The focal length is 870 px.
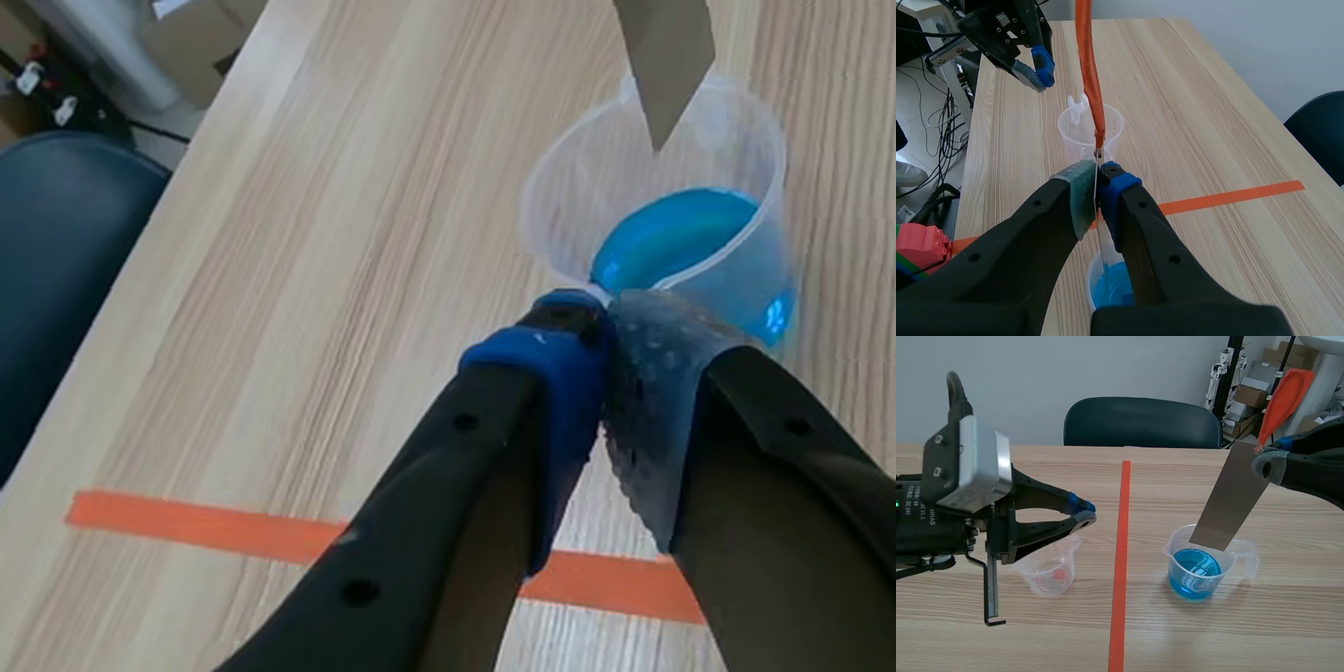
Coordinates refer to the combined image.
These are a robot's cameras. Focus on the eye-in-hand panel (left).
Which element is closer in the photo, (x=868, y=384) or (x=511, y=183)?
(x=868, y=384)

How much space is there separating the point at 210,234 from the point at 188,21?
5.753 ft

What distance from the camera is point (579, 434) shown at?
0.115 meters

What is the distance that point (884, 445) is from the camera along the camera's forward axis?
28.8 cm

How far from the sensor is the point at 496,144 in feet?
1.560

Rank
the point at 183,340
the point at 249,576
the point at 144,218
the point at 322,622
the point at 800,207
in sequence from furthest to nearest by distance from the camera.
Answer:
the point at 144,218, the point at 183,340, the point at 249,576, the point at 800,207, the point at 322,622

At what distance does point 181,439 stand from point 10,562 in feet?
0.378

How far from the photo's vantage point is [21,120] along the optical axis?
2.138 metres

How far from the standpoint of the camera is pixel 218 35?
2138 millimetres

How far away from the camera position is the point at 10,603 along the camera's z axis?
18.16 inches

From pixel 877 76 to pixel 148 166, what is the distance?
1.543 feet

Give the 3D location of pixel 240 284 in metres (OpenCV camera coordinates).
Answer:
(-0.119, -0.029, 0.516)

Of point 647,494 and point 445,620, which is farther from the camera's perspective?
point 647,494

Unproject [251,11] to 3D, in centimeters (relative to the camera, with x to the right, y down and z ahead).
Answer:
(-46.5, -77.4, 211.0)

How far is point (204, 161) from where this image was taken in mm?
613

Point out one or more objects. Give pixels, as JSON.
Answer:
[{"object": "blue beaker", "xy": [680, 237]}]

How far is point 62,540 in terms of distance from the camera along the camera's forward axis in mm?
468

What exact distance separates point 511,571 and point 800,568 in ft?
0.105
